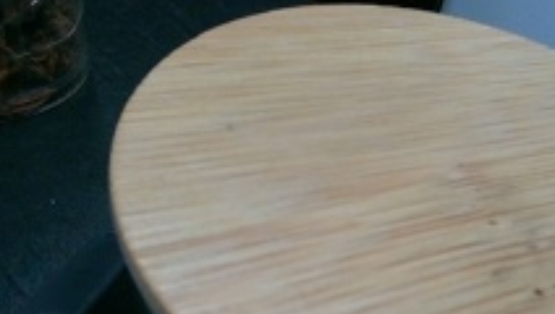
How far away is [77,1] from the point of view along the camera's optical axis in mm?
196

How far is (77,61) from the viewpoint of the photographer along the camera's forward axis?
20.2 cm

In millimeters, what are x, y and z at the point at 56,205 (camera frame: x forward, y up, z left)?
(164, -14, 62)

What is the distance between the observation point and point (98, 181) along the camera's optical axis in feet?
0.57

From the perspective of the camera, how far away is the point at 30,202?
6.46 inches

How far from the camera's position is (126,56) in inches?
8.94

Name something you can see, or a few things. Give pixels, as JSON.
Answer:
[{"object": "round bamboo lid", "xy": [459, 247]}]

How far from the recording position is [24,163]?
176mm

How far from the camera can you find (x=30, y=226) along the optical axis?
15.7 cm

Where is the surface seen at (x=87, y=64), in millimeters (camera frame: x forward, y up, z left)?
(212, 33, 67)

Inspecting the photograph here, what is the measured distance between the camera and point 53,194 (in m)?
0.17
